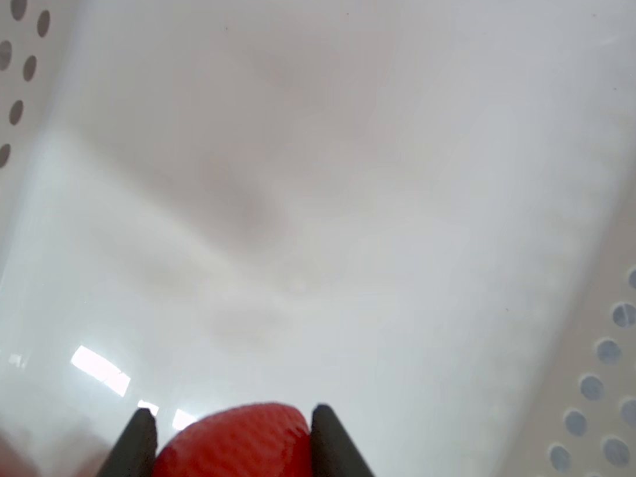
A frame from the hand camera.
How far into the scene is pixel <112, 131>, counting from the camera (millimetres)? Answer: It's 136 millimetres away.
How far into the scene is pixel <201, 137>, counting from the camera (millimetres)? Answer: It's 145 millimetres away.
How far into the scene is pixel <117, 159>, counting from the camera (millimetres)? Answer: It's 138 millimetres away.
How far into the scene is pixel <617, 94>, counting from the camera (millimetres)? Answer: It's 185 millimetres away.
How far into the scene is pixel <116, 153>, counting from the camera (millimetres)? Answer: It's 138 millimetres away.
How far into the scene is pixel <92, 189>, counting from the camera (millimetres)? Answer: It's 138 millimetres away.
